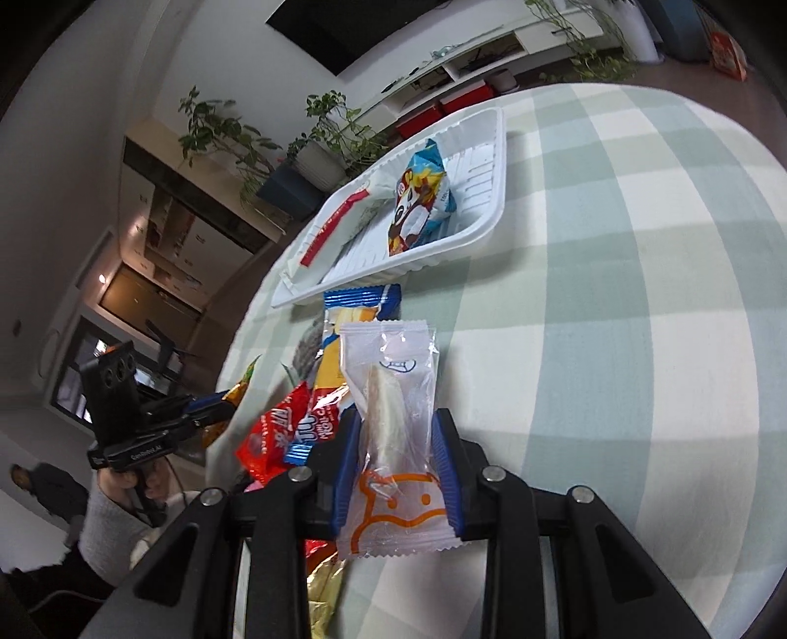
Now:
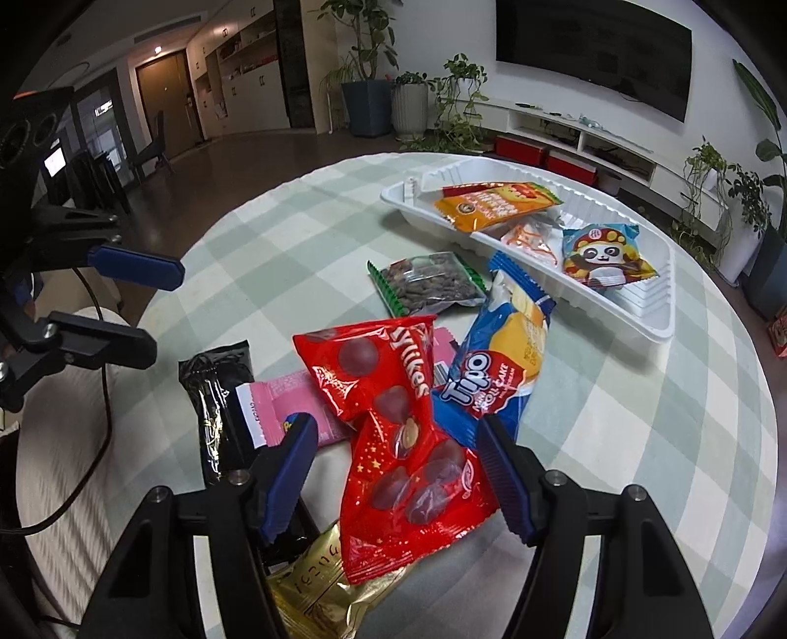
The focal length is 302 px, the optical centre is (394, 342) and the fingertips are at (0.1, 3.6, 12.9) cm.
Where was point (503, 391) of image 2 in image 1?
[330, 414]
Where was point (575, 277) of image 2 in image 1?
[394, 252]
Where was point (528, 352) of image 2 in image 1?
[339, 371]
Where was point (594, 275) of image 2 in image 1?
[405, 232]
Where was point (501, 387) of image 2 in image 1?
[325, 413]
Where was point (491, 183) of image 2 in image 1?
[324, 225]
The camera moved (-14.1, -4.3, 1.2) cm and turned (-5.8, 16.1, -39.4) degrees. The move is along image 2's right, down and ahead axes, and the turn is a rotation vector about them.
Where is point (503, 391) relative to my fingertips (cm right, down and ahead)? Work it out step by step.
Same point in image 1: (330, 414)
Lens distortion: small
With the camera's turn undone = (330, 414) rotated by (5.8, -16.1, 39.4) degrees = (215, 298)
Parallax in x = 215 - 503 = -288 px
Pixels from centre = 215 - 394 = -179 px
Depth = (focal length × move right - pixels from centre × move ahead) / parallax = (302 × (-14.1) - (-179) × 1.2) / (-288) = (-4258.2 - (-214.8)) / (-288) = -4043.4 / (-288) = 14.0 cm
Right of the camera ≈ 5.4 cm
Down from the camera ≈ 2.4 cm
Offset = (right, down, depth) - fingertips = (5.4, 2.4, 14.0) - (0.1, 3.6, 12.9) = (5.3, -1.2, 1.1) cm
Between the fingers? no
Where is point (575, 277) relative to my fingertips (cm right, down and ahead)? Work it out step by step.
Same point in image 1: (394, 252)
Lens distortion: too large to triangulate
Depth by eye ≈ 19.8 cm
Right of the camera ≈ 13.9 cm
Down from the camera ≈ -4.9 cm
Offset = (right, down, depth) - fingertips = (13.9, -4.9, 19.8) - (0.1, 3.6, 12.9) = (13.8, -8.5, 6.9) cm
Between the fingers? no
